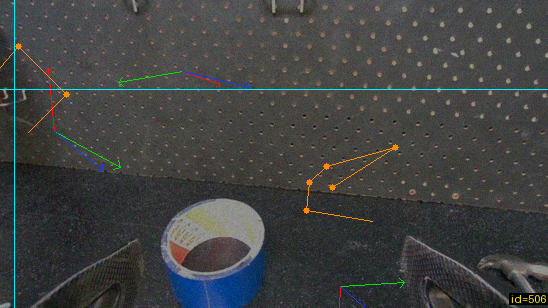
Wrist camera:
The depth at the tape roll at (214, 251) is 11.2 inches.
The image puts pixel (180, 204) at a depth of 13.8 inches.
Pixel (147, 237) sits 11.9 inches from the camera.
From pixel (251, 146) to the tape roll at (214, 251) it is 5.4 inches.
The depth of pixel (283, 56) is 12.1 inches.
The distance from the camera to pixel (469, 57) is 11.1 inches.
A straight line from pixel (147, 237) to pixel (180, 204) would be 2.3 inches long.
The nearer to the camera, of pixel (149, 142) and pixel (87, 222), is pixel (87, 222).
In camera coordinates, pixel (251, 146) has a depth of 14.1 inches.
